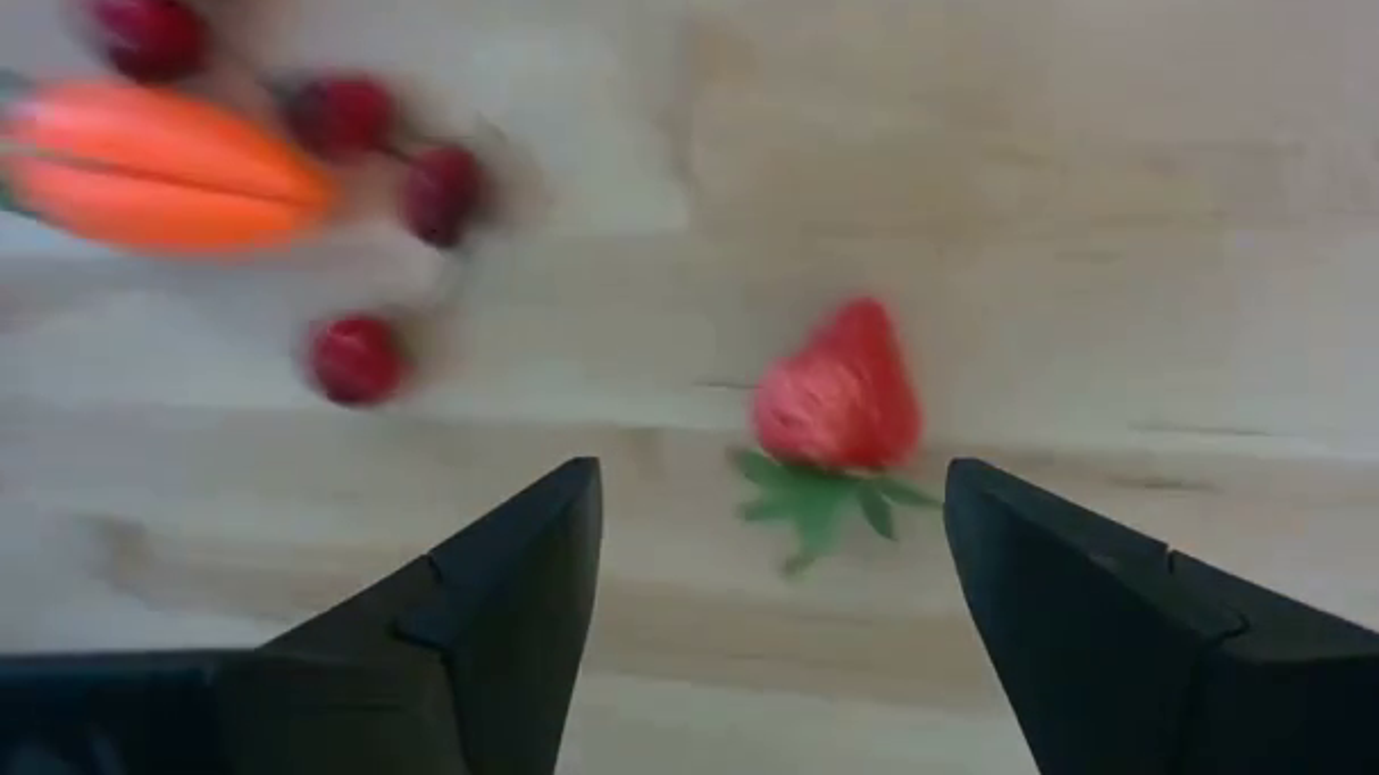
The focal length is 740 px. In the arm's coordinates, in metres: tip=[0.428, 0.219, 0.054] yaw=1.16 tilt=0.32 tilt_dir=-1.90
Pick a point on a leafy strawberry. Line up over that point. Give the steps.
Leafy strawberry: at (839, 394)
Where the gripper would land: (836, 402)
Offset right in the picture ≈ 0.001 m
Offset up in the picture ≈ 0.001 m
Picture right, in the arm's axes = (cos(yaw), sin(yaw)) = (cos(1.16), sin(1.16)) = (0.399, 0.917)
Picture up, in the arm's axes = (-sin(yaw), cos(yaw)) = (-0.917, 0.399)
Move = offset right × picture right + offset up × picture up = 0.001 × (0.399, 0.917) + 0.001 × (-0.917, 0.399) = (-0.001, 0.001) m
Target = tip + move = (0.428, 0.219) + (-0.001, 0.001) = (0.427, 0.220) m
Length of the move = √((-0.001)² + 0.001²) = 0.001 m
Lined up before the move (within 0.02 m)? 0.001 < 0.02, so yes
